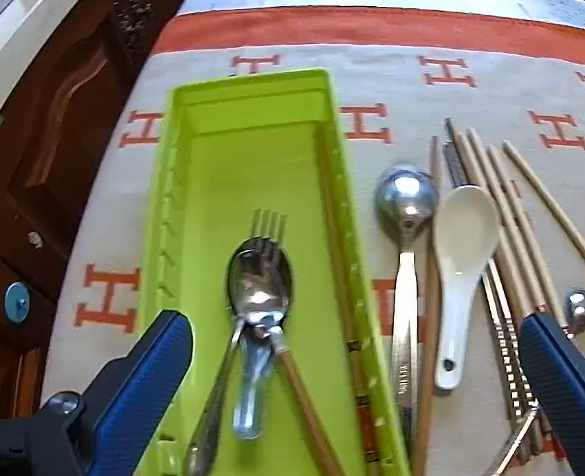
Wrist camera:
Which has the larger distance to the camera, the lime-green tray located at (250, 106) or the wooden-handled utensil located at (312, 423)?
lime-green tray
Work out how far the orange-and-cream cloth located at (491, 36) is from the camera's viewpoint. Use millimetres.
371
How far apart are the white ceramic spoon located at (462, 230) and the large metal spoon located at (406, 195) in real space, point to point? Use millimetres.
44
Estimate the camera's range to the large metal spoon located at (406, 195). Use millimetres.
266
the spot at (537, 347) vs the single pale chopstick located at (567, 228), which is further away
single pale chopstick located at (567, 228)
how far is the wooden-handled utensil located at (312, 423) from the fork located at (269, 224) in real life
Use millimetres.
128
